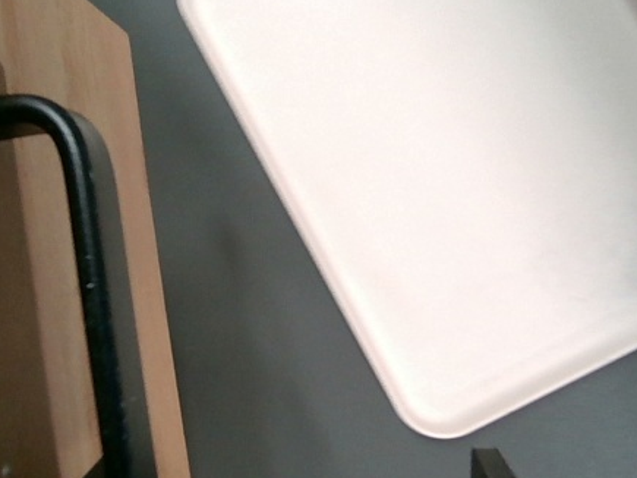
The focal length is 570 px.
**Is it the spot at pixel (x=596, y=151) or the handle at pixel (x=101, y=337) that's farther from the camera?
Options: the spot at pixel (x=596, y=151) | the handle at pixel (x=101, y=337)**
the spot at pixel (x=596, y=151)

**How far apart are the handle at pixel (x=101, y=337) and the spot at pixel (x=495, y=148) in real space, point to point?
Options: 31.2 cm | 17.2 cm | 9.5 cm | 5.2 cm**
31.2 cm

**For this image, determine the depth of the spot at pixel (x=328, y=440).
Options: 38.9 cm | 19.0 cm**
38.9 cm

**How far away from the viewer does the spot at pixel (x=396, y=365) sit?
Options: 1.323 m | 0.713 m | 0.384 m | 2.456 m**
0.384 m

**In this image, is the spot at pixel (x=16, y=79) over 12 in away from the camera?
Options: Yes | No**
No

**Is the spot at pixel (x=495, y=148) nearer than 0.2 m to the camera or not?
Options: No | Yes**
No

